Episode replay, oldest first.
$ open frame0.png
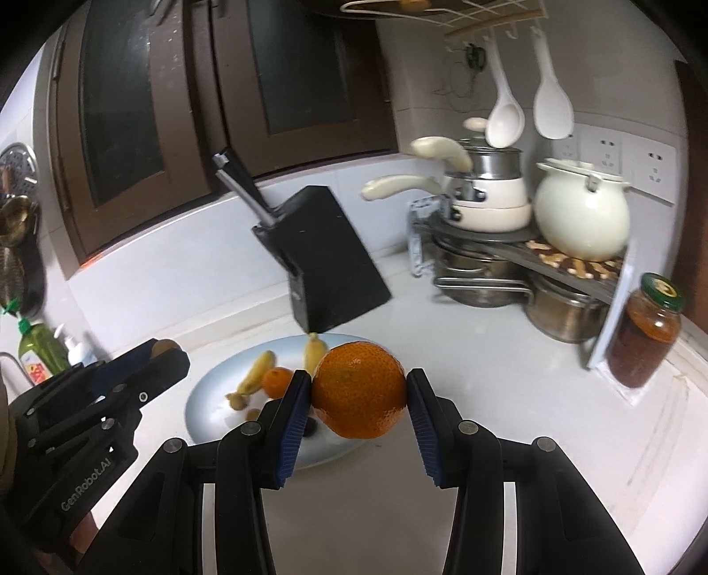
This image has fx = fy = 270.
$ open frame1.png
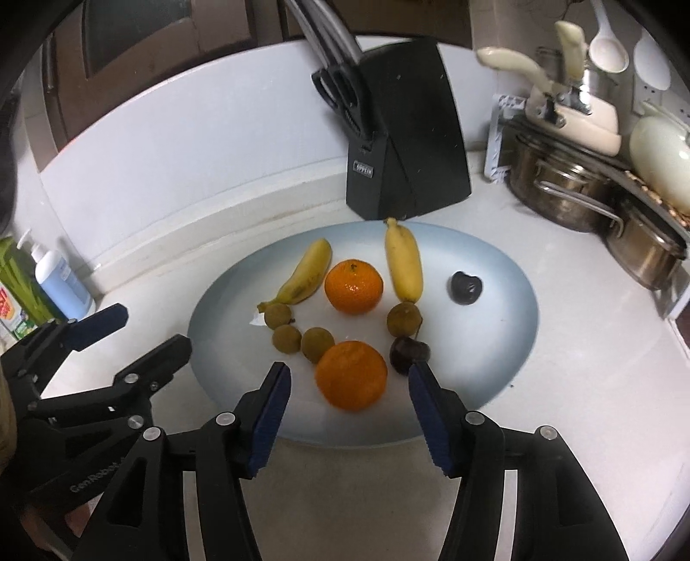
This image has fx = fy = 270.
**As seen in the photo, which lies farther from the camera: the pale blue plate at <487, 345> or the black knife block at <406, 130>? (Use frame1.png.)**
the black knife block

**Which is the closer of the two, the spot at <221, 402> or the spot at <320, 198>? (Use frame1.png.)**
the spot at <221, 402>

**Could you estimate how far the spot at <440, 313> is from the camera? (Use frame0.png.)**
about 460 mm

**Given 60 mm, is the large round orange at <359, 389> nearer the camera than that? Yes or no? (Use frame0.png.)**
no

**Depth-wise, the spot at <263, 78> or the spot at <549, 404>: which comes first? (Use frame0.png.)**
the spot at <549, 404>

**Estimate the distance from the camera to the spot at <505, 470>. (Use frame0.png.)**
about 63 mm

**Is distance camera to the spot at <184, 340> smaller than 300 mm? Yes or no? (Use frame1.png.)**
yes

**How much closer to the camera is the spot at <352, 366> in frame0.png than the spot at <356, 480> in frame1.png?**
28 mm

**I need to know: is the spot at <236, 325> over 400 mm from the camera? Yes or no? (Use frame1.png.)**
no

